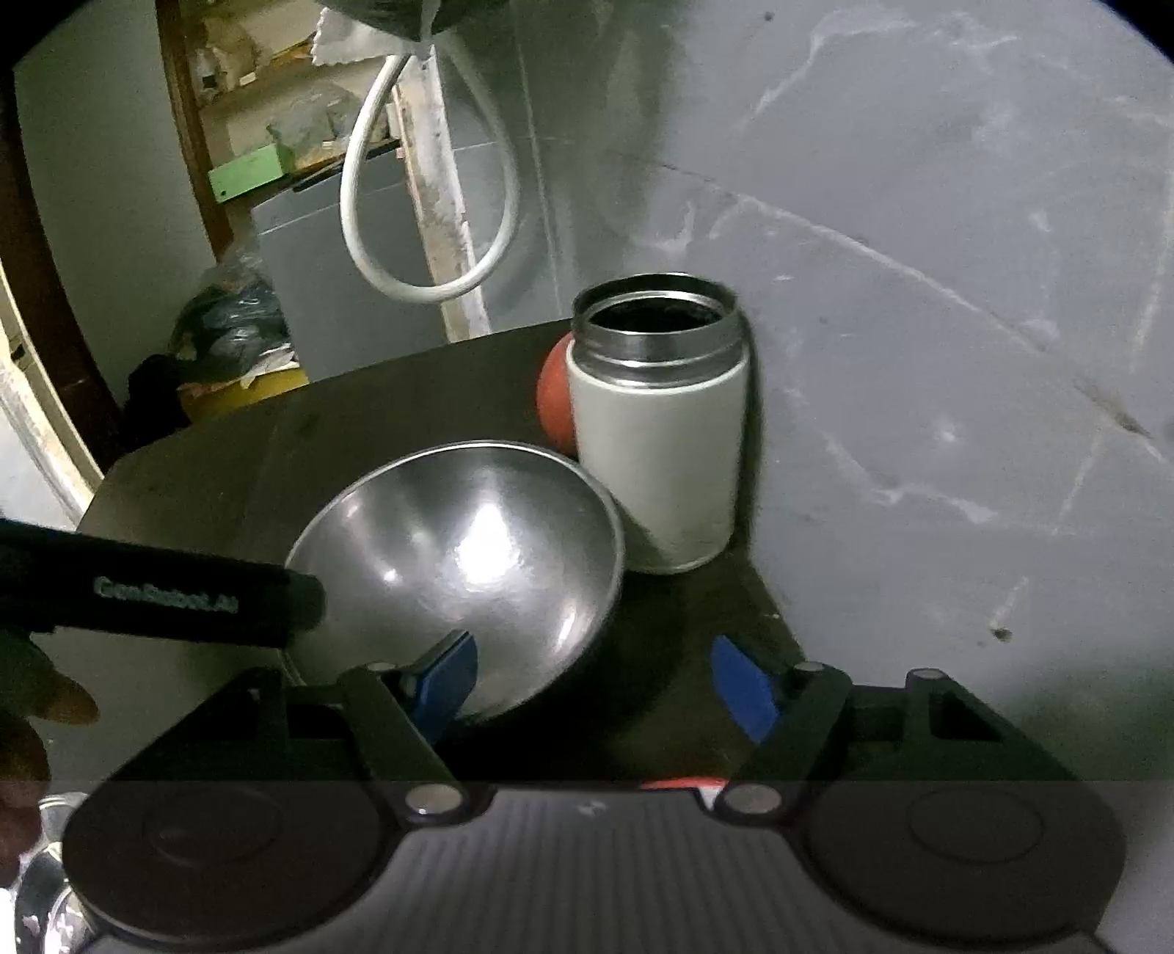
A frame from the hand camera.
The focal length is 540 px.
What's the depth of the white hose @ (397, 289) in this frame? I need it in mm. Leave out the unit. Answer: 487
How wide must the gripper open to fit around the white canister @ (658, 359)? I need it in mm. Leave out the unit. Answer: 60
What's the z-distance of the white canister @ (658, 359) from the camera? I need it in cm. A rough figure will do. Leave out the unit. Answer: 16
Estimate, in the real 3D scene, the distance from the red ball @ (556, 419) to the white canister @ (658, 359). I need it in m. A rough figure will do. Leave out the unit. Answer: 0.10
